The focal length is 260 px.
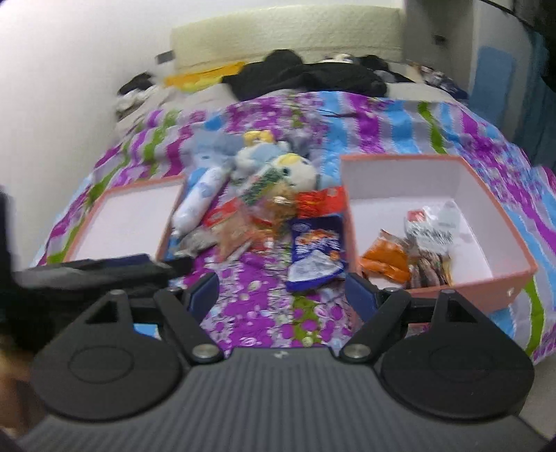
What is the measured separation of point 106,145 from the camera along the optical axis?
1.55m

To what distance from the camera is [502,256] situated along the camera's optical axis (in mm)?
349

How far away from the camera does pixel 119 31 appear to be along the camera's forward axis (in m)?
1.46

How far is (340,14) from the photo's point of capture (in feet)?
4.84

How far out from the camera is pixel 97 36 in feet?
3.98

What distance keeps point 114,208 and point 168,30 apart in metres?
1.83

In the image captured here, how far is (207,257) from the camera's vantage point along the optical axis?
0.51 meters

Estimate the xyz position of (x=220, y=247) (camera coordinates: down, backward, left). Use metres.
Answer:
(0.065, -0.529, 0.131)

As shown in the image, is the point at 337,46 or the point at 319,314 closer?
the point at 319,314

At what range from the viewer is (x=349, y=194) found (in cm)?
59.3

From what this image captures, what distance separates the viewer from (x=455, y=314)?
0.238 feet

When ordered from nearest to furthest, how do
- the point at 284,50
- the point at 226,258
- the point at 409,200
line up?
the point at 226,258 < the point at 409,200 < the point at 284,50

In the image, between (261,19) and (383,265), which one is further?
(261,19)

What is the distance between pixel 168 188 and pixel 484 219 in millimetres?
820

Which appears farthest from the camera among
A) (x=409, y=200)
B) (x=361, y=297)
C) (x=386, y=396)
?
(x=409, y=200)

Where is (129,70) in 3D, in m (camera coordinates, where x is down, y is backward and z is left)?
(-1.295, -1.738, 1.365)

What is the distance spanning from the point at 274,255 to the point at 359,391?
463 mm

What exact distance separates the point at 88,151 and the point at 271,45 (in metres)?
1.55

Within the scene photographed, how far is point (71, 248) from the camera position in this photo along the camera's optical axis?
0.53 metres

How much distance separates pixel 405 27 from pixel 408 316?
2.30 metres

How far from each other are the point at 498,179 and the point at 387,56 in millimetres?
1598

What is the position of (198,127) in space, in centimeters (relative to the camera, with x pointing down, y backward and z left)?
(-30.8, -83.6, 29.3)

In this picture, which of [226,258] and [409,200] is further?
[409,200]
